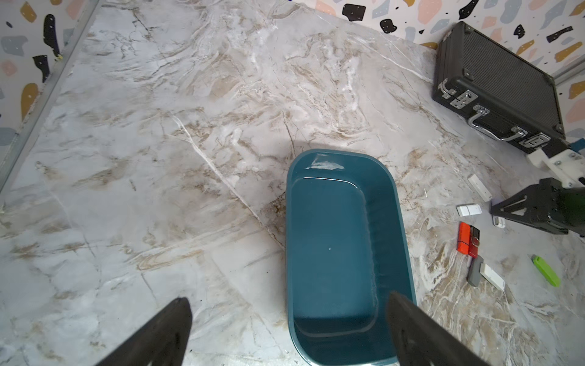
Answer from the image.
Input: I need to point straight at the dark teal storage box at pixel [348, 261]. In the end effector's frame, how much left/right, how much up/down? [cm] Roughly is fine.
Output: Shift 9cm to the right and 15cm down.
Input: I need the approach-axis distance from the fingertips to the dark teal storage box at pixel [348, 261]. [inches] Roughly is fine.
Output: That'd be 7in.
